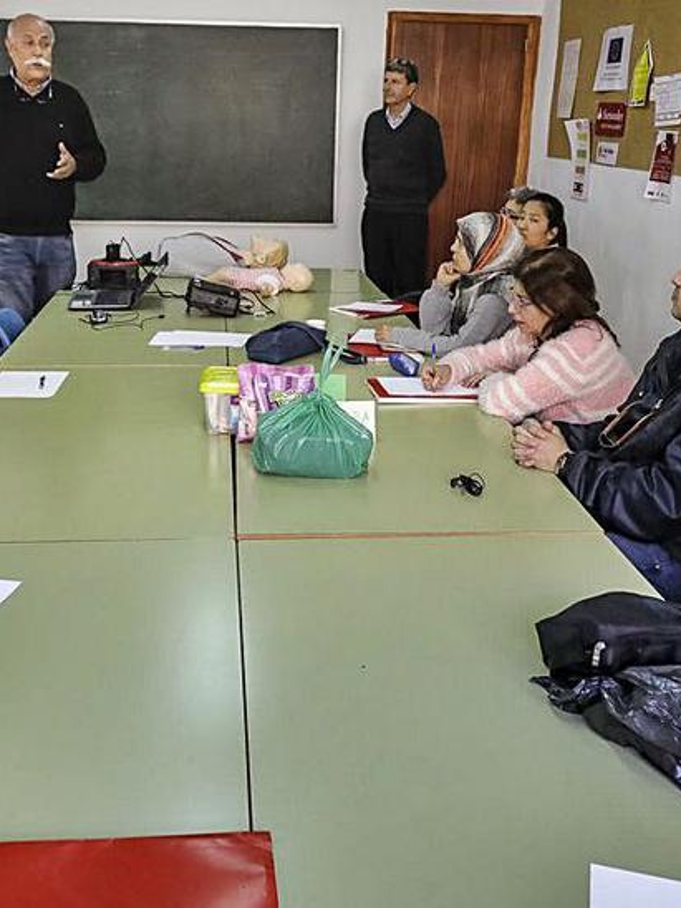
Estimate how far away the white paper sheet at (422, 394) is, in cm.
271.6
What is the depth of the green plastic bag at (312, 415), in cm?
203.9
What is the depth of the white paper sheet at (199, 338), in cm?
330.1
